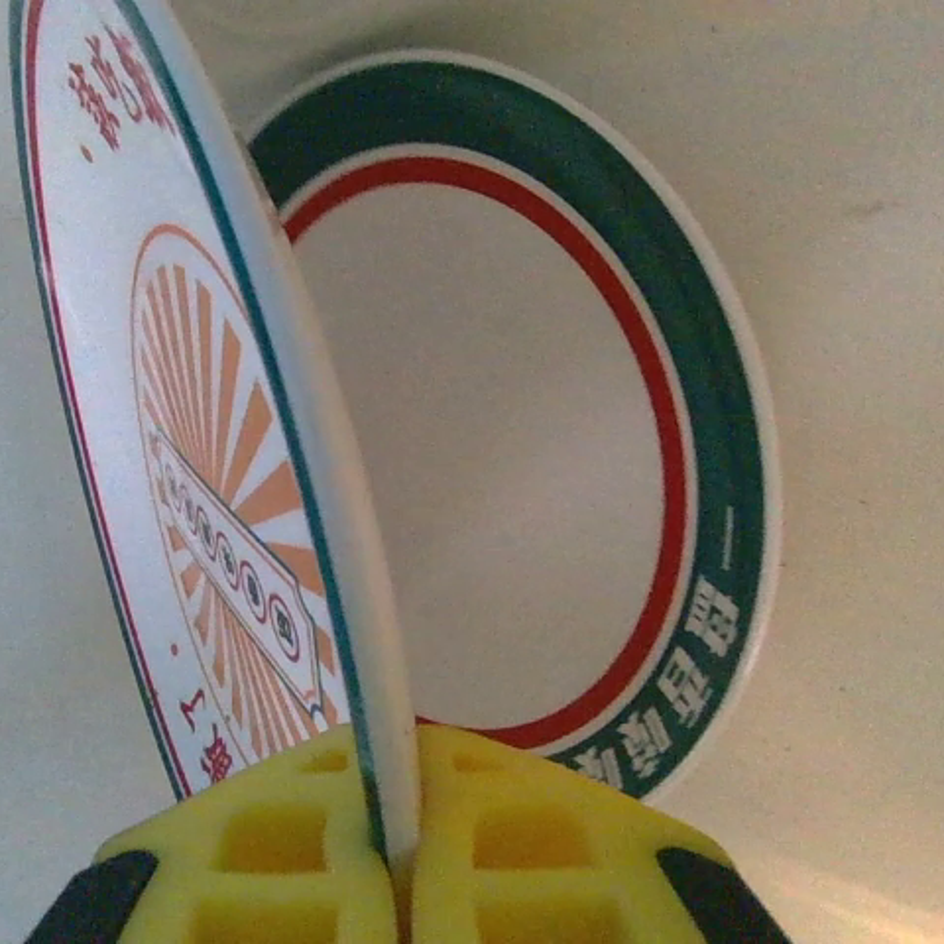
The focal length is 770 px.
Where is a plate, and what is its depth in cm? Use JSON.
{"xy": [567, 648], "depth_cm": 17.6}
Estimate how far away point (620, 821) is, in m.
0.067
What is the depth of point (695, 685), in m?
0.148
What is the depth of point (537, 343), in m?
0.167
